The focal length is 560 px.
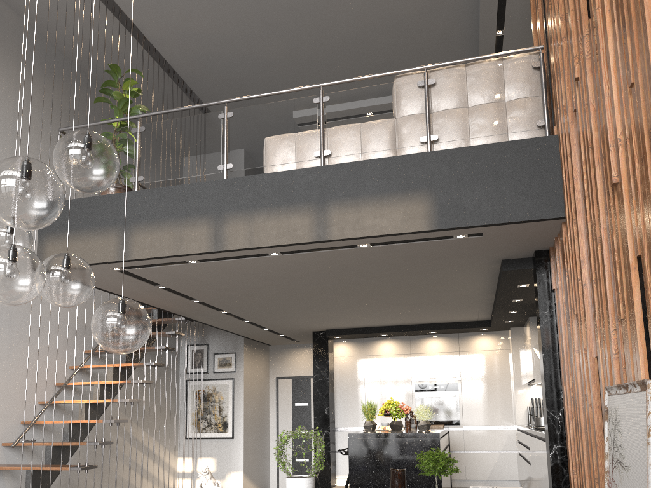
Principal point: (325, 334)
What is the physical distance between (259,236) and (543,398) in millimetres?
2626

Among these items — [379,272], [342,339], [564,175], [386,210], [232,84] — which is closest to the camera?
[564,175]

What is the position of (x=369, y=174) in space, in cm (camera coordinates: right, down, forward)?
(33, -121, 419)

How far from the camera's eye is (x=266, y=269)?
5.02 m

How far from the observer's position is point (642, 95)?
82.6 inches

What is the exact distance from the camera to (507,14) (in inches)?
246

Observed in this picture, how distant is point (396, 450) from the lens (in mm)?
5422

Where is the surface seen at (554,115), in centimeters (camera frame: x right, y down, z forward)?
(166, -158, 403)

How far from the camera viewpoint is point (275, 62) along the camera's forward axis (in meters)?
7.34

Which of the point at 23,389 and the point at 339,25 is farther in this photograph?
the point at 339,25

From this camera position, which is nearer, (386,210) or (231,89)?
(386,210)

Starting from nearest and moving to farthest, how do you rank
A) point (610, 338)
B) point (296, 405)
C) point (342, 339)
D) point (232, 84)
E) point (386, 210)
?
point (610, 338), point (386, 210), point (232, 84), point (342, 339), point (296, 405)

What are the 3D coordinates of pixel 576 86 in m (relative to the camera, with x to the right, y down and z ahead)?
(1.45, -1.43, 3.21)

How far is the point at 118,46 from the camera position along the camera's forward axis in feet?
21.0

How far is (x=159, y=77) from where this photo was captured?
761cm

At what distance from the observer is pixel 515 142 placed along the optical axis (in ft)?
12.9

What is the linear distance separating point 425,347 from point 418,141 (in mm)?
4785

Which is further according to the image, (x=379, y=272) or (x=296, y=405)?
(x=296, y=405)

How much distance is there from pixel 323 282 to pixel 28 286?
11.9ft

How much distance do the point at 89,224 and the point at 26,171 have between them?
3251 mm

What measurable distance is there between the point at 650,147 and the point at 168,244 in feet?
11.6

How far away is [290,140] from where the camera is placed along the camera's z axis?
449cm

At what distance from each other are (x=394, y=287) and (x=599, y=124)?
3151 millimetres
